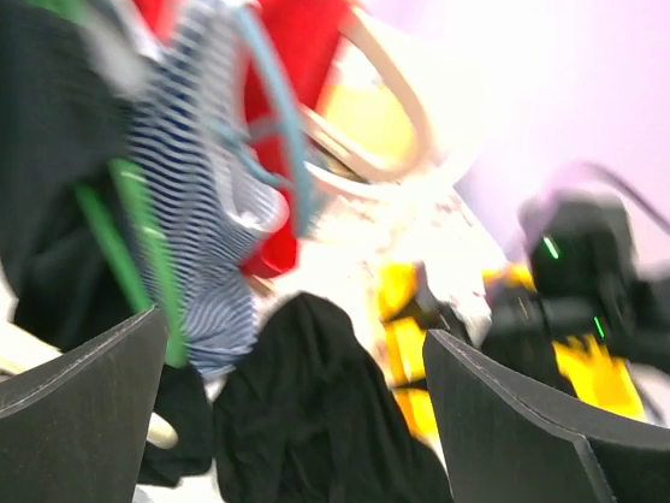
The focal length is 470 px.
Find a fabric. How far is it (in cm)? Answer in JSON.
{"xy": [314, 445], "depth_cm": 54.6}
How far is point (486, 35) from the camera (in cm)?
79.7
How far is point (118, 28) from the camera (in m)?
0.277
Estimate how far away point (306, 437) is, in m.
0.530
